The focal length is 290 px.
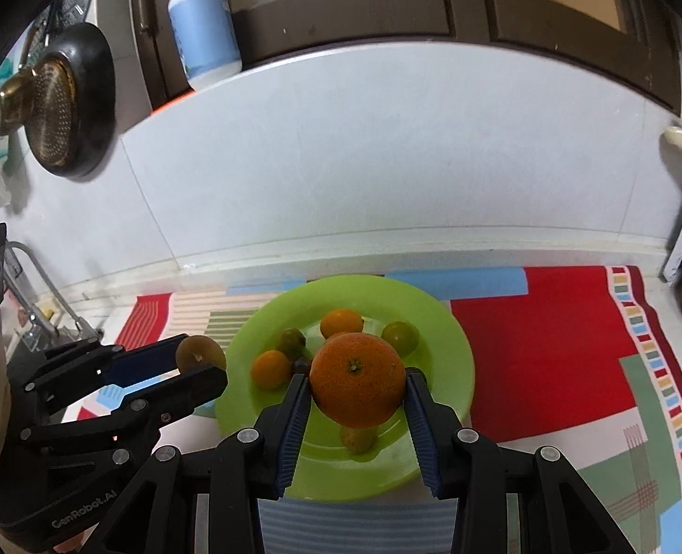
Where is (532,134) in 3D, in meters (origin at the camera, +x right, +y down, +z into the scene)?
(0.172, -0.137, 0.197)

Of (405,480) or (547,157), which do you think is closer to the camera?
(405,480)

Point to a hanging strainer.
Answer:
(54,105)

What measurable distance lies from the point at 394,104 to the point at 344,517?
0.32 m

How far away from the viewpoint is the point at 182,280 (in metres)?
0.35

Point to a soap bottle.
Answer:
(205, 30)

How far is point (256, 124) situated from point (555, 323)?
0.34 meters

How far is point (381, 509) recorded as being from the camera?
0.467 feet

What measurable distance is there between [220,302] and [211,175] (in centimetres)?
15.2

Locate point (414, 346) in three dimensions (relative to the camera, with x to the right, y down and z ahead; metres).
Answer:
(0.061, 0.057, 0.229)

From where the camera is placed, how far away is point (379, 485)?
14.4cm

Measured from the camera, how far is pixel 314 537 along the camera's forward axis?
132 millimetres

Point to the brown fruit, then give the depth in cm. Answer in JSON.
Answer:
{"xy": [199, 352], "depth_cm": 13.4}

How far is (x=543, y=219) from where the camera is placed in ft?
0.82

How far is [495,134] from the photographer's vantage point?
207mm

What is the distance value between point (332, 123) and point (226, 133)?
0.10 metres

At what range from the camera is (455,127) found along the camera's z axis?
21.2 cm

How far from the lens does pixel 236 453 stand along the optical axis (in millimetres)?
66

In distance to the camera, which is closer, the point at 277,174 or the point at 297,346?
the point at 297,346

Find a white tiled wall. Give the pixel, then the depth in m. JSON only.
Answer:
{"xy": [352, 179], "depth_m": 0.259}

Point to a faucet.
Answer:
(49, 280)

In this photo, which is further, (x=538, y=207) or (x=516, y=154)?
(x=538, y=207)

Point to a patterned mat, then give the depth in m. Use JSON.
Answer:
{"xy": [539, 337], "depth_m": 0.217}
